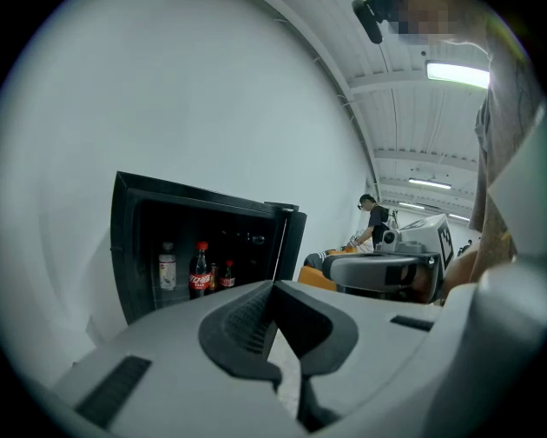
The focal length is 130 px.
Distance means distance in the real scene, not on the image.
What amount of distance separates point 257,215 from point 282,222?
0.274 feet

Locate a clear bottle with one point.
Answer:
(167,265)

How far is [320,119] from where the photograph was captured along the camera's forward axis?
1099 millimetres

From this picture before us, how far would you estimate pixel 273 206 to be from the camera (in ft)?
1.159

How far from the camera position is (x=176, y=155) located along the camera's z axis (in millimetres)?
447

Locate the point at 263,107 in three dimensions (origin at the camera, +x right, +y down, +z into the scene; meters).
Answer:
(-0.063, -0.693, 0.669)

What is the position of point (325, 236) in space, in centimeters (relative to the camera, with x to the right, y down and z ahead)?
(64.7, 22.3, 156.8)

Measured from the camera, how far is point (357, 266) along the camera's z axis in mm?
98

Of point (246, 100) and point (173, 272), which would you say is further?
point (246, 100)

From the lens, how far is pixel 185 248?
17.94 inches

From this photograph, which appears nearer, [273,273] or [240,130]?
[273,273]

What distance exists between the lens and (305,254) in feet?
4.298

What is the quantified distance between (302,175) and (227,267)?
0.903 meters

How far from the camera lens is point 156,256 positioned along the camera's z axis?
14.71 inches

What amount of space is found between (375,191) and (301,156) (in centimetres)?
464.1

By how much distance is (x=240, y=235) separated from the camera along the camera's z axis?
0.394 metres

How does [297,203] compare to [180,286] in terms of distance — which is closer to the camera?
[180,286]

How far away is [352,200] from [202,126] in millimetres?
2356
